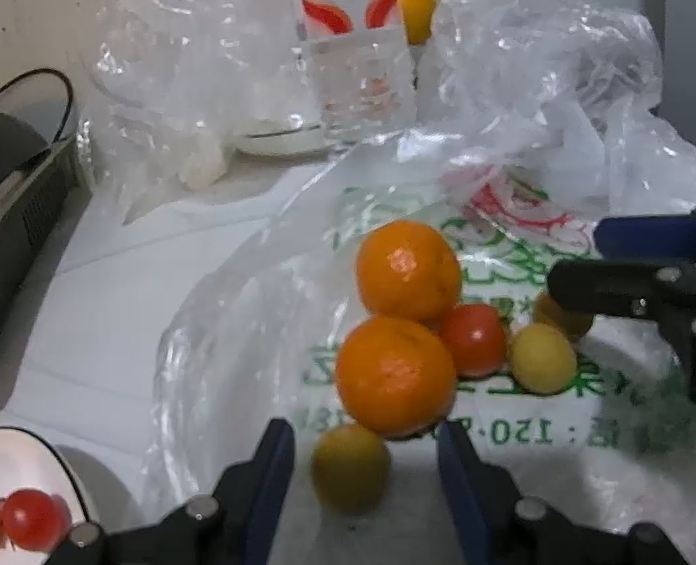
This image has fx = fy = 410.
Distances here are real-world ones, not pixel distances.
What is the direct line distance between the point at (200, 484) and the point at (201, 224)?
22.6 cm
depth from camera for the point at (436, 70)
20.2 cm
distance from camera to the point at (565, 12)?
16.2 cm
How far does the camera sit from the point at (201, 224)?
28.7 cm
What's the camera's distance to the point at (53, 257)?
32.1 cm
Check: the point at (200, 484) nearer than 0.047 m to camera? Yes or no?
no
